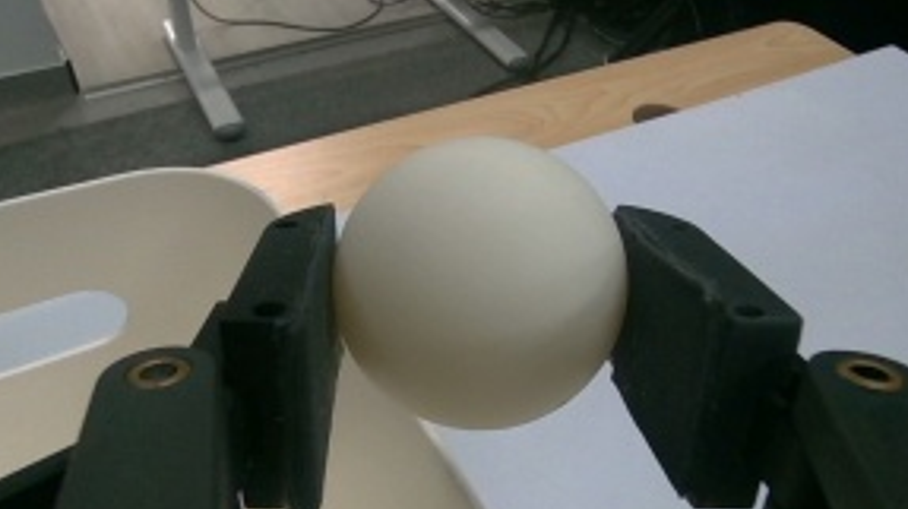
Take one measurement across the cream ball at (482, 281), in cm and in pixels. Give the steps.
True size: about 4.5 cm
Edge pixels: (482, 137), (482, 428)
Size in pixels = 428 - 137 = 291 px
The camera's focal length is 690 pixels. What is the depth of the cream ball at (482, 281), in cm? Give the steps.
Distance from the camera = focal length * true size / size in pixels = 690 * 4.5 / 291 = 10.7 cm
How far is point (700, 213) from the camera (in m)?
0.43
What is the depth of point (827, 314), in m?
0.39
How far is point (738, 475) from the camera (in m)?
0.09
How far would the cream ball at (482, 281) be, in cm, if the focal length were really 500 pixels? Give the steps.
Distance from the camera = focal length * true size / size in pixels = 500 * 4.5 / 291 = 7.7 cm
